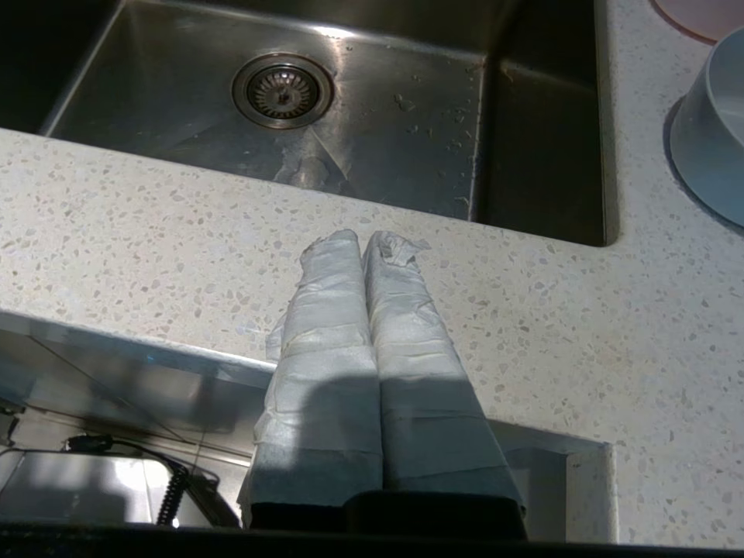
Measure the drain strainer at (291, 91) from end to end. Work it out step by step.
Physical size: about 11.5 cm
Edges: (232, 91), (332, 91)
Size in pixels = 332 - 232 = 100 px
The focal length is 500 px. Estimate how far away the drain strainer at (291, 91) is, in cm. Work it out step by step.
Depth = focal length * physical size / size in pixels = 500 * 11.5 / 100 = 57.5 cm
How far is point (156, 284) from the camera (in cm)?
23.5
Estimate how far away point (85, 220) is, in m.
0.25
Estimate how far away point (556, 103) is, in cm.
38.6
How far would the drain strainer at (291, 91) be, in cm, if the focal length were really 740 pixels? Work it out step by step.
Depth = focal length * physical size / size in pixels = 740 * 11.5 / 100 = 85.1 cm
